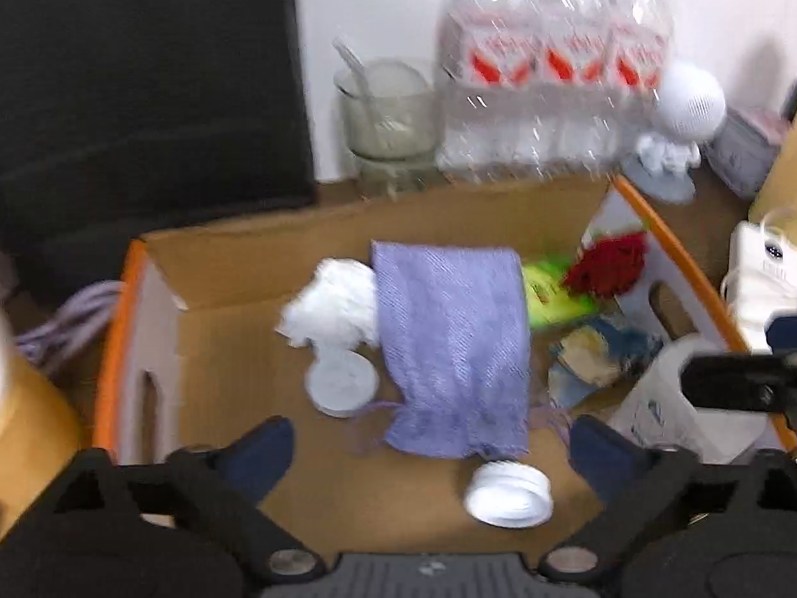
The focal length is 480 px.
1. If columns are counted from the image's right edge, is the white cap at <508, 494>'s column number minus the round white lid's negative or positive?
negative
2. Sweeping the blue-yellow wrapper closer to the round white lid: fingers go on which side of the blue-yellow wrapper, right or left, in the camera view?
right
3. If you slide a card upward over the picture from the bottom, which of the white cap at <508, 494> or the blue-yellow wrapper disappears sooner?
the white cap
